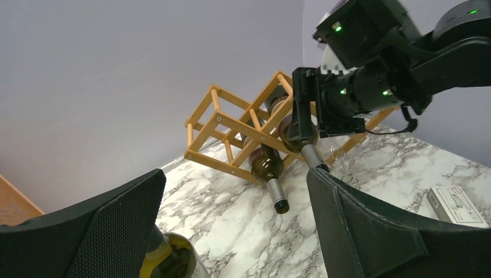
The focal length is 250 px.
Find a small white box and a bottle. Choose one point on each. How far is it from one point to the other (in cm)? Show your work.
Small white box: pixel (452, 205), depth: about 47.1 cm
Bottle: pixel (266, 164), depth: about 53.1 cm
Offset in the image plane: about 35.7 cm
Depth offset = 53.1 - 47.1 = 6.0 cm
Distance = sqrt(offset in the image plane^2 + depth offset^2) = sqrt(35.7^2 + 6.0^2) = 36.2 cm
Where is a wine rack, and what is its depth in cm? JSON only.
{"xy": [260, 133], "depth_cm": 49.9}
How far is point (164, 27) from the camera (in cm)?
57.6
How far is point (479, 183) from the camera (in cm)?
53.7
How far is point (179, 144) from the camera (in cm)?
74.7
